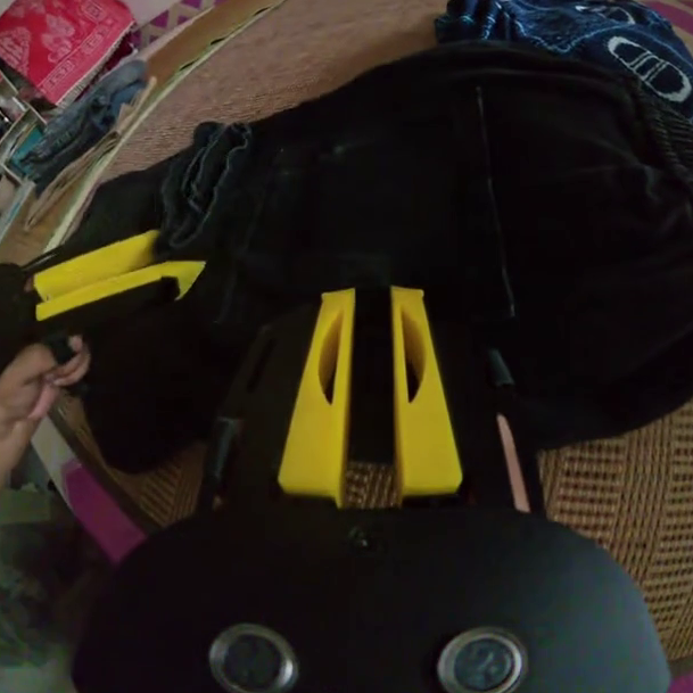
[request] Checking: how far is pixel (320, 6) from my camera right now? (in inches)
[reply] 18.6in
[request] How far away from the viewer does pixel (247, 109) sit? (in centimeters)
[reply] 34.0cm
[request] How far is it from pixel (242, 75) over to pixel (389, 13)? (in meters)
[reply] 0.283m
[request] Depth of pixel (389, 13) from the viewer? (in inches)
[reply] 14.0in
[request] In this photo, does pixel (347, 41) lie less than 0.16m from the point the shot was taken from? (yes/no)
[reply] No
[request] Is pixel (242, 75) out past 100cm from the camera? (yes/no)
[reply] No
